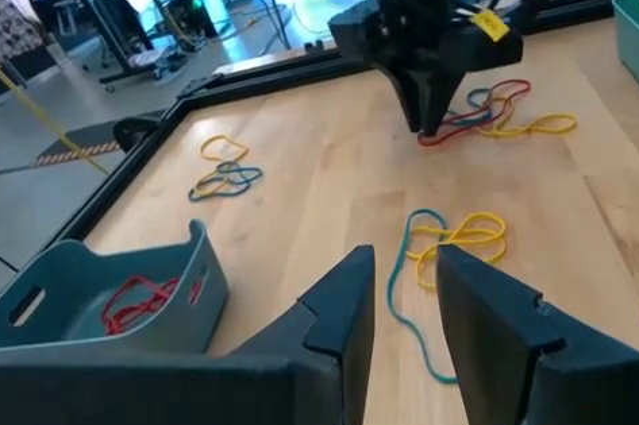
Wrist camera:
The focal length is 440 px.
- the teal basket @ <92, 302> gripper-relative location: 9in left, 6in down, 8in forward
